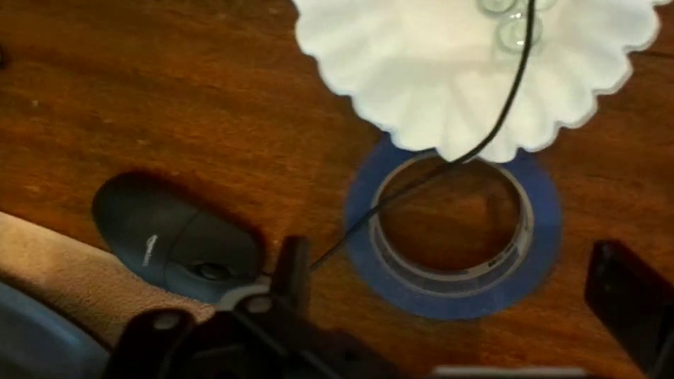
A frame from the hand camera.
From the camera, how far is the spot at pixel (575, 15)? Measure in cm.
approximately 23.0 centimetres
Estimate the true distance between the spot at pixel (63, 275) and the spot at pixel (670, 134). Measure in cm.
approximately 36.5 centimetres
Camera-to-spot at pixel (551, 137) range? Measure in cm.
approximately 21.4 centimetres
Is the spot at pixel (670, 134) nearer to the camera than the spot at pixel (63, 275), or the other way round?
the spot at pixel (670, 134)
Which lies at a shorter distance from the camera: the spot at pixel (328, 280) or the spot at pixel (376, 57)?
the spot at pixel (376, 57)
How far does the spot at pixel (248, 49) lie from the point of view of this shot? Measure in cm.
approximately 27.8 centimetres
